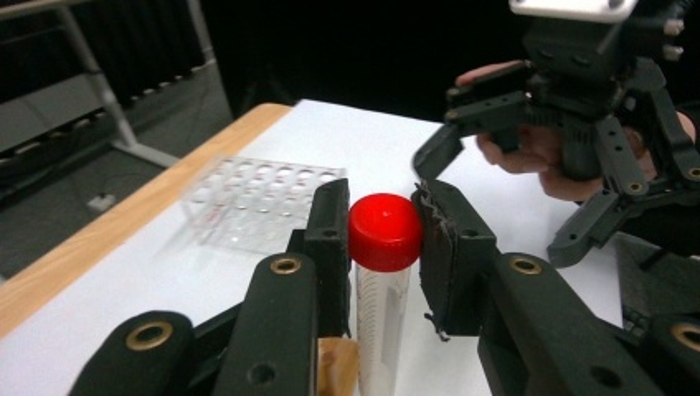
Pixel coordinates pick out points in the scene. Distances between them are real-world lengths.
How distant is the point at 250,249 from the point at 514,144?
0.280 m

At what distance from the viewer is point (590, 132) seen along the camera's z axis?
20.1 centimetres

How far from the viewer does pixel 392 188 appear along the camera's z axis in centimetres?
46.2

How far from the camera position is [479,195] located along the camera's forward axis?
444 millimetres

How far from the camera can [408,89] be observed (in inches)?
41.14

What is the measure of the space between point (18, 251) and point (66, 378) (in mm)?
1345

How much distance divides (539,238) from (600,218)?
243 millimetres

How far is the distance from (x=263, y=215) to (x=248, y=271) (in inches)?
2.78

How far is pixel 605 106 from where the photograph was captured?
19.1 cm

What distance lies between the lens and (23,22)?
156.5cm

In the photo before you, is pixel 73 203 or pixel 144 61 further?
pixel 144 61

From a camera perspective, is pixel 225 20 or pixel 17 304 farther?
pixel 225 20

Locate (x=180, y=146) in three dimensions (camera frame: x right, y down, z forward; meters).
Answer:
(-0.817, -0.252, 1.737)

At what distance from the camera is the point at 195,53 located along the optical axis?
7.828 feet

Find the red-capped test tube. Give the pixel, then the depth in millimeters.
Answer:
(382, 273), 97 millimeters

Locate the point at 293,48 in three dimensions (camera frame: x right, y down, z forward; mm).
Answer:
(-208, -559, 1338)

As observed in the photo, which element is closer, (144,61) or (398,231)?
(398,231)

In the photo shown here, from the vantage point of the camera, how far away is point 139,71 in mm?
2102
